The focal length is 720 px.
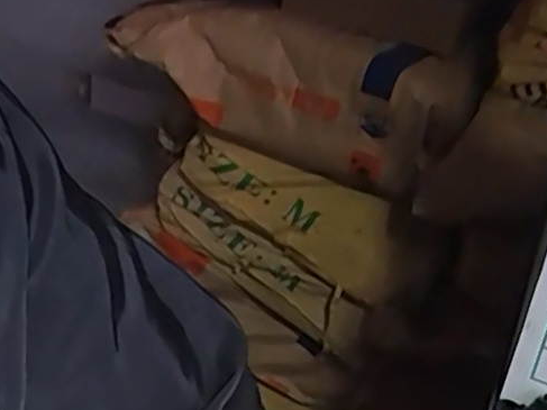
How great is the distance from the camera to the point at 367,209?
1.011 m

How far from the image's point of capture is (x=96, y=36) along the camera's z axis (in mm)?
1594

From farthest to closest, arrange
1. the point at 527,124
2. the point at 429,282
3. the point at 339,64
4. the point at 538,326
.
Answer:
the point at 429,282 → the point at 339,64 → the point at 527,124 → the point at 538,326

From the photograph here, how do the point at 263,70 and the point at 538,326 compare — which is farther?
the point at 263,70

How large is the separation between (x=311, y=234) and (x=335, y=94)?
22.5cm

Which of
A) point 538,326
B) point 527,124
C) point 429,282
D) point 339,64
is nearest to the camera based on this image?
point 538,326

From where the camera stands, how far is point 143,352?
28.0 centimetres

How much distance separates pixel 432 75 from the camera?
883 mm

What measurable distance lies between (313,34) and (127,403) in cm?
80.3

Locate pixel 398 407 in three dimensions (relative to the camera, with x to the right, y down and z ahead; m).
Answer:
(0.193, 0.313, 1.126)

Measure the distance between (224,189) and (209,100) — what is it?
0.165 meters

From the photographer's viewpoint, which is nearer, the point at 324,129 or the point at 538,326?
the point at 538,326

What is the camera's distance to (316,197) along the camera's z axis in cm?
107.0

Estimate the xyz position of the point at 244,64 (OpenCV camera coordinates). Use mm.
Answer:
(-41, -199, 1007)

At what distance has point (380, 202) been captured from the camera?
98.7cm

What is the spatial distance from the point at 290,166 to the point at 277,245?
5.64 inches

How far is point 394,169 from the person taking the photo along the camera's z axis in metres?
0.971

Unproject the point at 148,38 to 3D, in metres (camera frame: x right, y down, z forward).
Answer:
(-0.187, -0.249, 1.062)

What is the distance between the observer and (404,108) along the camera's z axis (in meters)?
0.932

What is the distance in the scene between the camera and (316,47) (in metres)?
0.998

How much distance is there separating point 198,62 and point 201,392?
0.803m

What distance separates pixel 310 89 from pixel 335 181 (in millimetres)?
137
